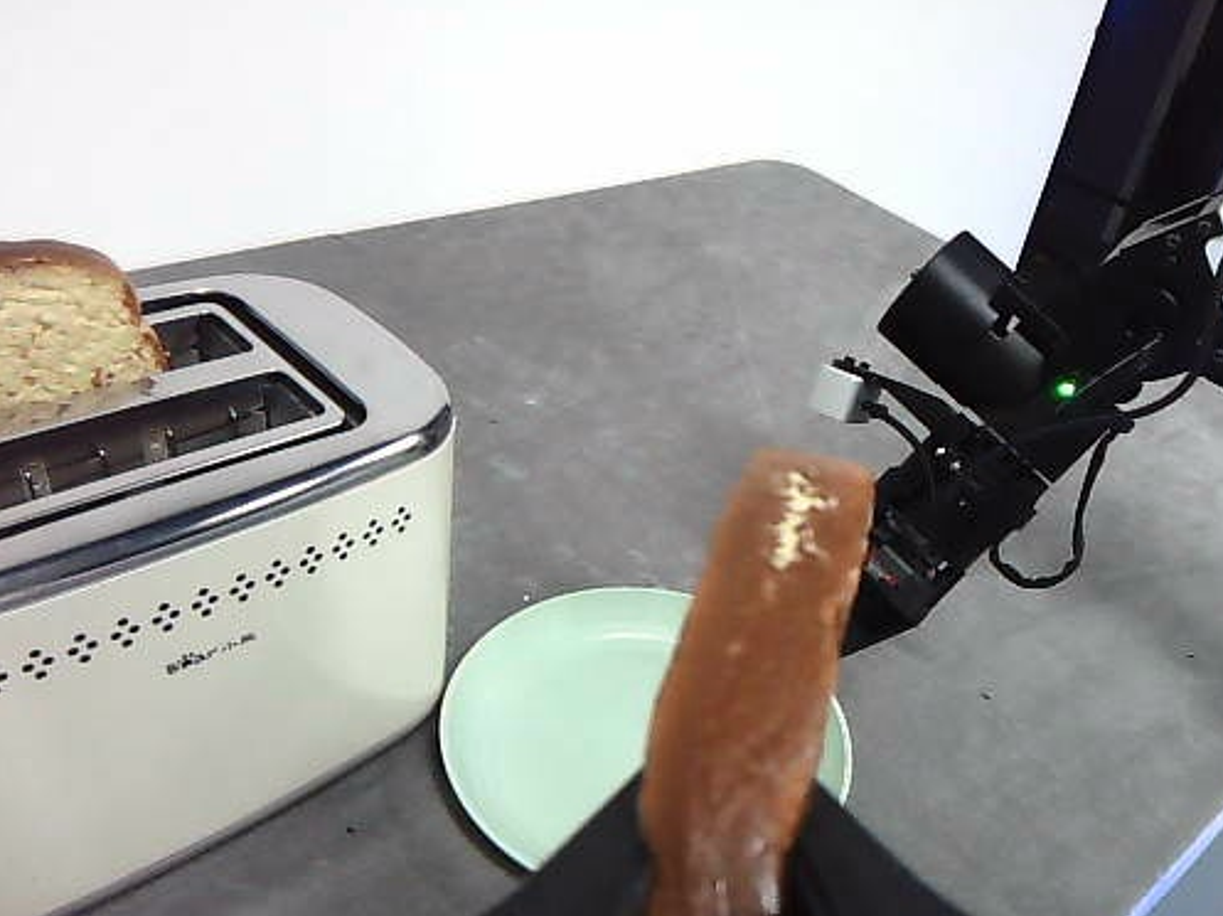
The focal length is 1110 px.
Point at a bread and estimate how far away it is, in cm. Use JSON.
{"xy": [30, 333], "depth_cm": 40.4}
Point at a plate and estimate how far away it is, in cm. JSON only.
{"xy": [545, 710], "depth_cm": 56.2}
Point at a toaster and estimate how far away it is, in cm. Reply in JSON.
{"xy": [185, 587], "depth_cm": 37.5}
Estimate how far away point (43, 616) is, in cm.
34.8
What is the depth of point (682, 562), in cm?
68.2
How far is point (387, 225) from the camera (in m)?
0.976
